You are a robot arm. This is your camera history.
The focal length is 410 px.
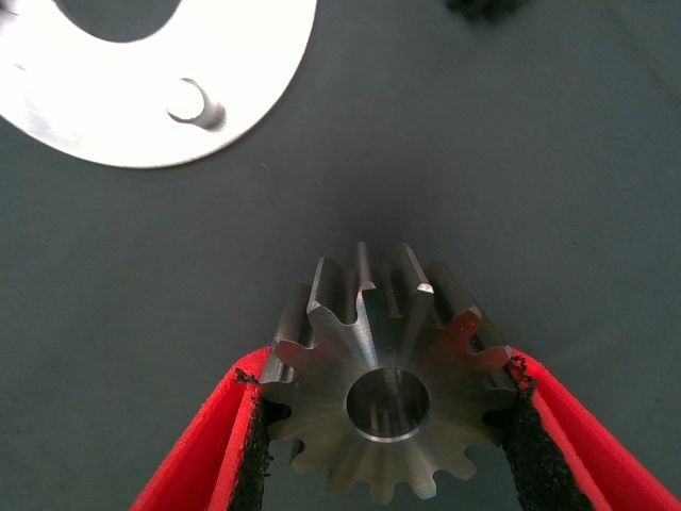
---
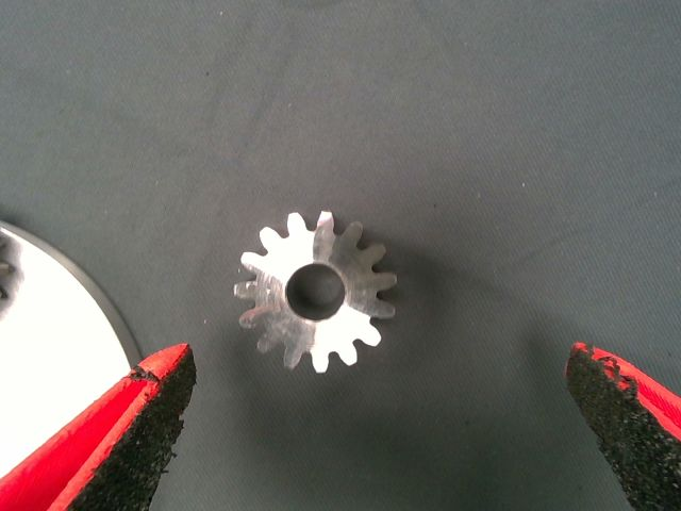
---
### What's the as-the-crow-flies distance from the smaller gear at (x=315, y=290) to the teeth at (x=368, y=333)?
Estimated: 0.021 m.

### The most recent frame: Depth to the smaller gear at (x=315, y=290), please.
Close to 0.128 m.

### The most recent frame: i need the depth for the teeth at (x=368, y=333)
0.124 m or so.

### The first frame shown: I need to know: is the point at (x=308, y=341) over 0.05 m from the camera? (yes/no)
Yes

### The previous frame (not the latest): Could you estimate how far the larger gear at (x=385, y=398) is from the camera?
0.081 m, roughly.

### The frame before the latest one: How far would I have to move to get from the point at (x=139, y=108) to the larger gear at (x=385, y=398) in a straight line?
They're about 0.132 m apart.

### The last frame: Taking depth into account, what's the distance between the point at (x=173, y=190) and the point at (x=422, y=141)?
Approximately 0.079 m.

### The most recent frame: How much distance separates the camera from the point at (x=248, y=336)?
0.129 m or so.

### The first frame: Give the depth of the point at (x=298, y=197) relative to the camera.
0.165 m or so.

